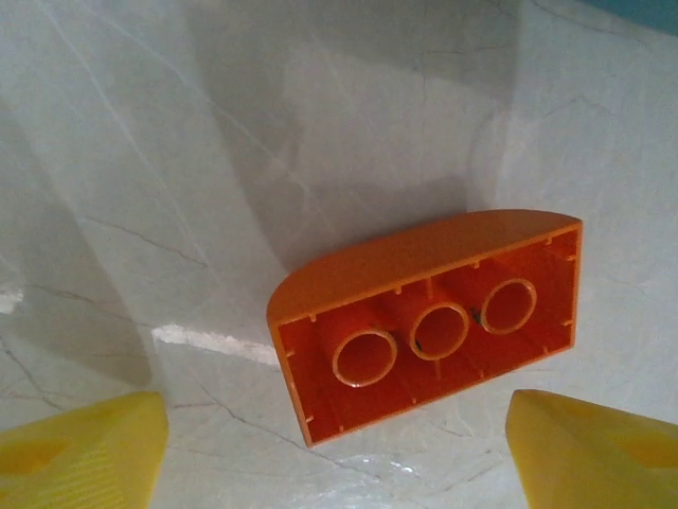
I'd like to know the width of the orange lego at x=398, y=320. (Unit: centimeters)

~3.6 cm.

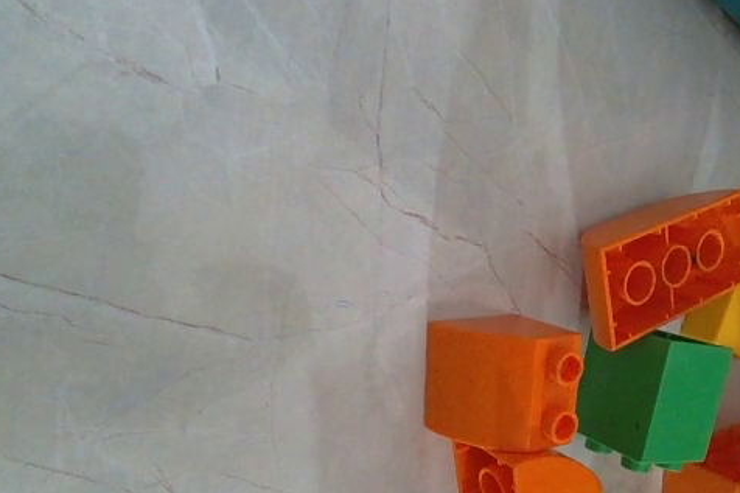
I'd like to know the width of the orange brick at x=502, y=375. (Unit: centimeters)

~4.2 cm.

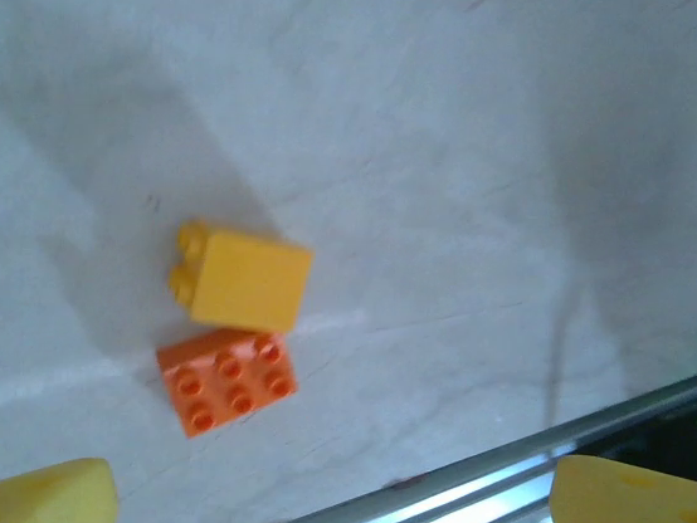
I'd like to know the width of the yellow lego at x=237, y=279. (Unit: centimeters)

~3.2 cm.

